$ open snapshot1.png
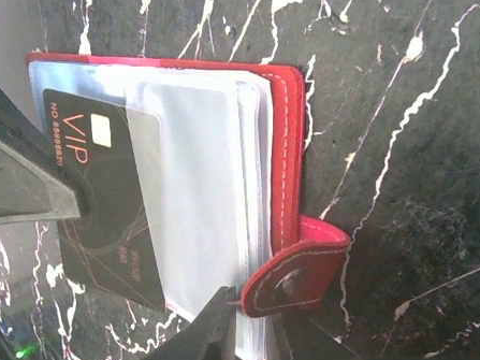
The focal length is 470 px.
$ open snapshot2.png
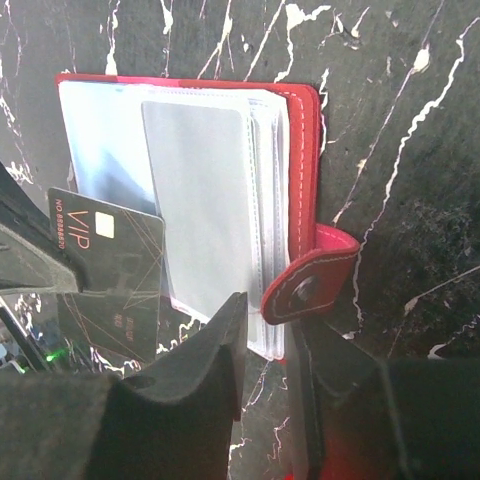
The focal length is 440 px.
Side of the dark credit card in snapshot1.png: left.
